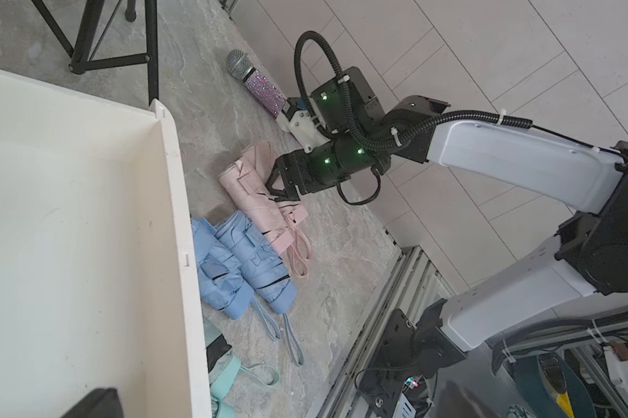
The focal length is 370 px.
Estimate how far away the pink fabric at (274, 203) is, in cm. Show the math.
Physical size ≈ 20.9 cm
Edges: (240, 156), (311, 254)
Apparent size = √((311 − 240)² + (254 − 156)²) = 121 px
Distance from the camera = focal length × physical size / apparent size = 370 × 20.9 / 121 = 63.9 cm
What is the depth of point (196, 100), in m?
0.653
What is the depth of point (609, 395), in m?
1.160
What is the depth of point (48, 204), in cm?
27.7
